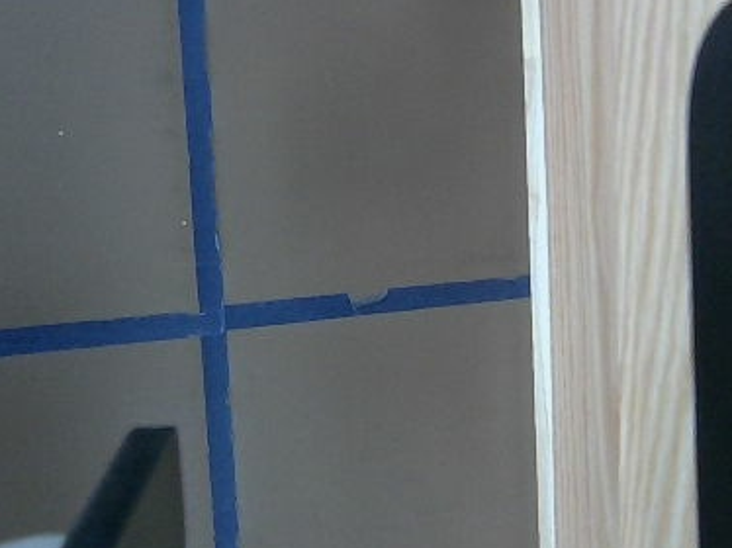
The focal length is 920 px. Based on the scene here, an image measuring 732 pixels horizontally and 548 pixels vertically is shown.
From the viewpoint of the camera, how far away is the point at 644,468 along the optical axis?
0.250m

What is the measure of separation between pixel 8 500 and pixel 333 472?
0.399ft

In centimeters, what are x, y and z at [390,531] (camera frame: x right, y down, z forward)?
(1.0, 10.6, 38.5)

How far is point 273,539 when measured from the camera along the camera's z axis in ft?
1.218

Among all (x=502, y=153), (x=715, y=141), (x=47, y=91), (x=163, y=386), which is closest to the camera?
(x=715, y=141)

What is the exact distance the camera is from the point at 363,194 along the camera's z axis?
35.8 centimetres

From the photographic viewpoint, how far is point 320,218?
0.355 meters

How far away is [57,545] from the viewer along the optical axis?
0.114m

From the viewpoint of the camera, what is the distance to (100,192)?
0.332m

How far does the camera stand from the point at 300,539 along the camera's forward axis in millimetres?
374

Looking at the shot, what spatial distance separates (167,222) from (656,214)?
0.183 m

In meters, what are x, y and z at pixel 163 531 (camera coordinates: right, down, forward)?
(-0.029, 0.037, 0.136)

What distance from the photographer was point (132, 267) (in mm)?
339

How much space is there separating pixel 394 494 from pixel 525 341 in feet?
0.275

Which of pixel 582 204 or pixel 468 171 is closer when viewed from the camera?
pixel 582 204

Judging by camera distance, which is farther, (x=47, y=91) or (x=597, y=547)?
(x=597, y=547)

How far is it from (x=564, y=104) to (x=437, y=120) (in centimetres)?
5.1

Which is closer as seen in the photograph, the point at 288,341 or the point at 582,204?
the point at 582,204

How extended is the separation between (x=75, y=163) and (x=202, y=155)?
4.5 cm

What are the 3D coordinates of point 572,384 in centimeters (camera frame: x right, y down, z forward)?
(8.0, 4.3, 35.7)

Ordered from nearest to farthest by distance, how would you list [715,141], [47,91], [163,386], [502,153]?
[715,141] → [47,91] → [163,386] → [502,153]

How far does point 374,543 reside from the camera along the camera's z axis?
1.259 feet

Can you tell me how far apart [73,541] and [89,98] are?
241 mm
